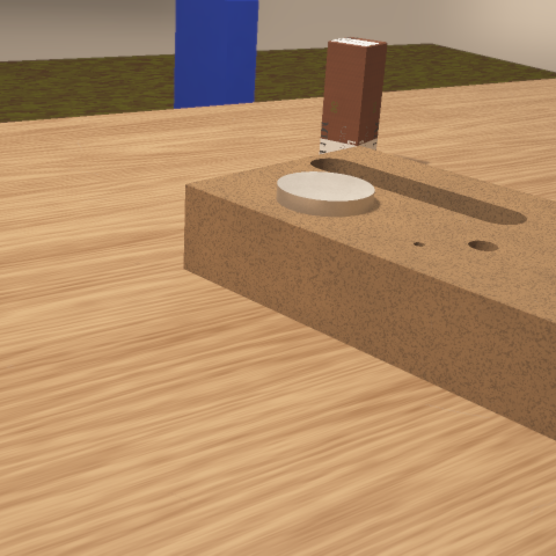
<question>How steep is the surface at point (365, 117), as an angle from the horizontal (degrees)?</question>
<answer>90</answer>
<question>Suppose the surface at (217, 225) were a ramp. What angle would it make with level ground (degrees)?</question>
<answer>90</answer>
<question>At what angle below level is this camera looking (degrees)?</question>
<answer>23</answer>
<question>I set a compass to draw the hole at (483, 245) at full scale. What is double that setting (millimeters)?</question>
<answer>13</answer>
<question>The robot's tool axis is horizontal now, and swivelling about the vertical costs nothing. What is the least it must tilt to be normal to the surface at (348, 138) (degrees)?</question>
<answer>0</answer>
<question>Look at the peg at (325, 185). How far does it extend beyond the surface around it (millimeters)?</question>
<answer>8</answer>
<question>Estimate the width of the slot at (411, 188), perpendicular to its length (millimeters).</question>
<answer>26</answer>
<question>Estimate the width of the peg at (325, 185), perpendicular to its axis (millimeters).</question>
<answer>47</answer>
